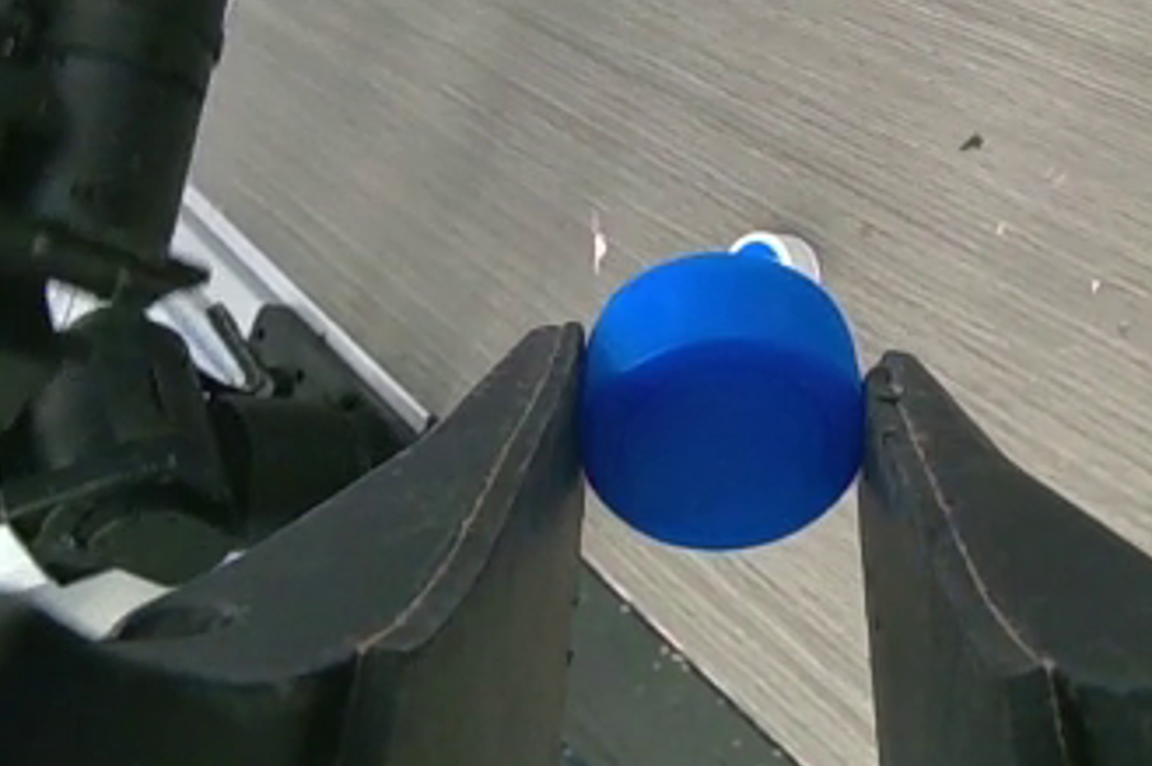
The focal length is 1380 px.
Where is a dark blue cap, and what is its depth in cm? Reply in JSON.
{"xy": [723, 421], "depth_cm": 13.2}
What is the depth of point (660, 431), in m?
0.133
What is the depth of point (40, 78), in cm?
35.1
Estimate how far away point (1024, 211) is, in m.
0.394
